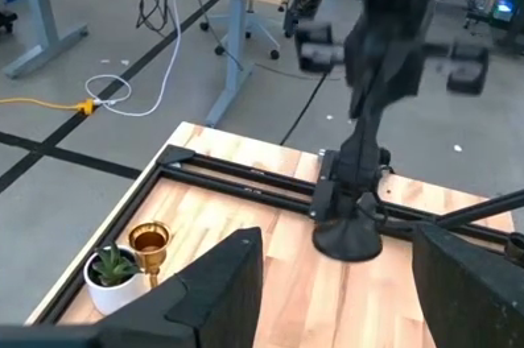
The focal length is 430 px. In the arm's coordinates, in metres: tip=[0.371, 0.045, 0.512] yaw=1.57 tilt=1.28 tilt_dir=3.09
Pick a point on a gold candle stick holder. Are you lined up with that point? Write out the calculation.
Gold candle stick holder: at (149, 236)
Where the gripper would land if lowered straight down: below the image
Gap right in the image ≈ -0.103 m
Gap up in the image ≈ 0.159 m
Image right, in the arm's axes = (cos(yaw), sin(yaw)) = (cos(1.57), sin(1.57)) = (0.001, 1.000)
Image up, in the arm's axes = (-sin(yaw), cos(yaw)) = (-1.000, 0.001)
Move = gap right · image right + gap up · image up = -0.103 · (0.001, 1.000) + 0.159 · (-1.000, 0.001) = (-0.159, -0.103) m
Target = tip + move = (0.371, 0.045) + (-0.159, -0.103) = (0.212, -0.058) m
Distance to move = √((-0.159)² + (-0.103)²) = 0.189 m
Lined up (within 0.02 m)? 0.189 ≥ 0.02, so no
